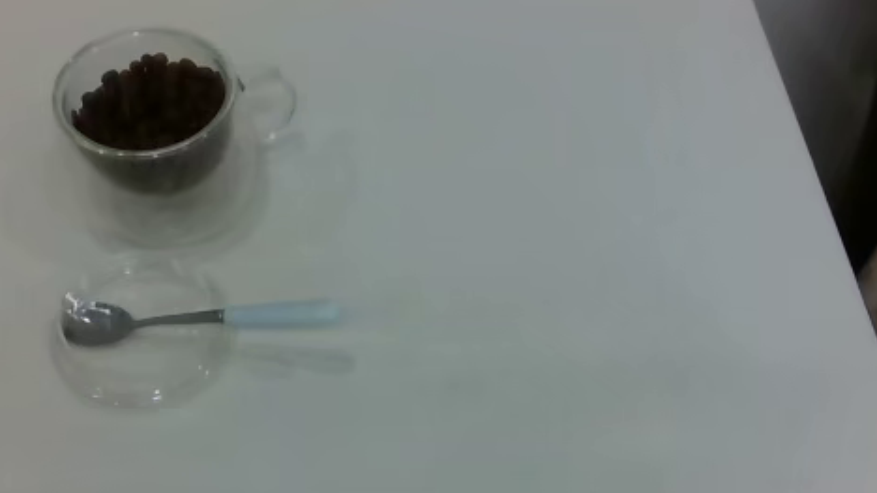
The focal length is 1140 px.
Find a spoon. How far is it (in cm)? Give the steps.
Pixel: (92, 323)
Edges: (62, 322), (334, 324)
Apparent size = √((334 - 62)² + (324 - 322)²) = 272 px
Physical size ≈ 13.3 cm
Depth = focal length · physical size / apparent size = 1140 · 13.3 / 272 = 55.7 cm
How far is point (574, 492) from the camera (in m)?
0.517
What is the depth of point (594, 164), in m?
0.620
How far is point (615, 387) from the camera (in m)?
0.546
